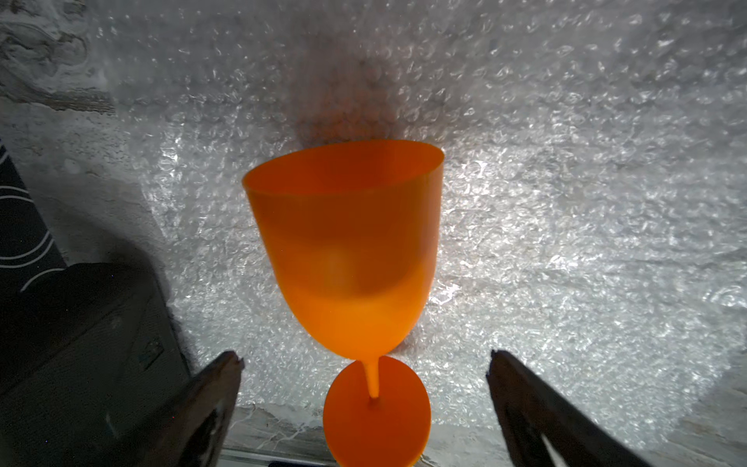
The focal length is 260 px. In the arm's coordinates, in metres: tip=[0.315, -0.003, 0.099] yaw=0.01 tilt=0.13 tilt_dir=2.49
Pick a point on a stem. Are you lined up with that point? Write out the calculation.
Stem: pixel (372, 383)
Going straight down, the gripper lands at: (373, 330)
Error right in the picture ≈ -0.003 m
Error up in the picture ≈ -0.070 m
Picture right, in the arm's axes = (cos(yaw), sin(yaw)) = (cos(0.01), sin(0.01)) = (1.000, 0.010)
Picture up, in the arm's axes = (-sin(yaw), cos(yaw)) = (-0.010, 1.000)
Move = error right * picture right + error up * picture up = -0.003 * (1.000, 0.010) + (-0.070) * (-0.010, 1.000) = (-0.002, -0.070) m
Goal = tip + move = (0.315, -0.003) + (-0.002, -0.070) = (0.313, -0.073) m
Distance to move = sqrt((-0.002)^2 + (-0.070)^2) = 0.070 m
Lined up (within 0.02 m)? 0.070 >= 0.02, so no
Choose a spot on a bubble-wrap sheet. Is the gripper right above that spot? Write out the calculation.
Bubble-wrap sheet: pixel (579, 104)
Going straight down, the gripper lands at: (373, 330)
Error right in the picture ≈ 0.101 m
Error up in the picture ≈ 0.084 m
Picture right, in the arm's axes = (cos(yaw), sin(yaw)) = (cos(0.01), sin(0.01)) = (1.000, 0.010)
Picture up, in the arm's axes = (-sin(yaw), cos(yaw)) = (-0.010, 1.000)
Move = error right * picture right + error up * picture up = 0.101 * (1.000, 0.010) + 0.084 * (-0.010, 1.000) = (0.100, 0.085) m
Goal = tip + move = (0.315, -0.003) + (0.100, 0.085) = (0.415, 0.082) m
Distance to move = sqrt(0.100^2 + 0.085^2) = 0.131 m
Lined up (within 0.02 m)? 0.131 >= 0.02, so no
